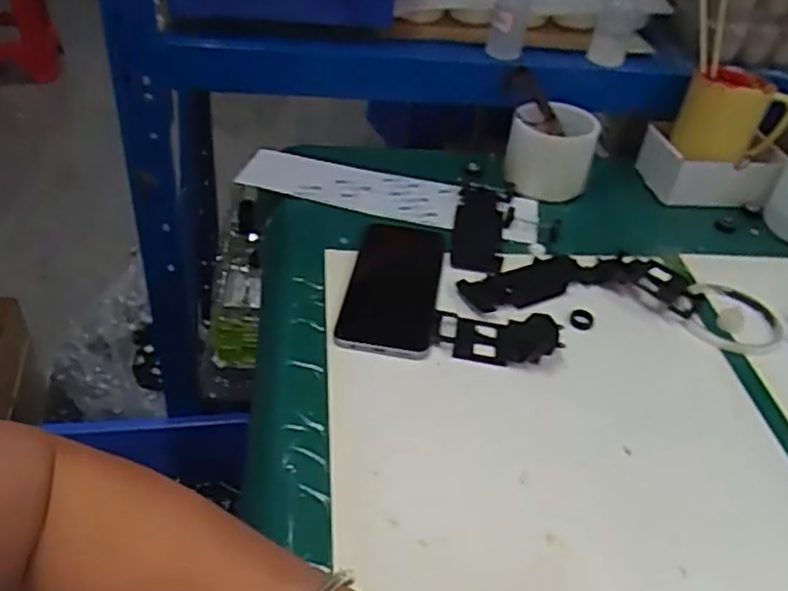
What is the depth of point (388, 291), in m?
0.58
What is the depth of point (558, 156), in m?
0.68
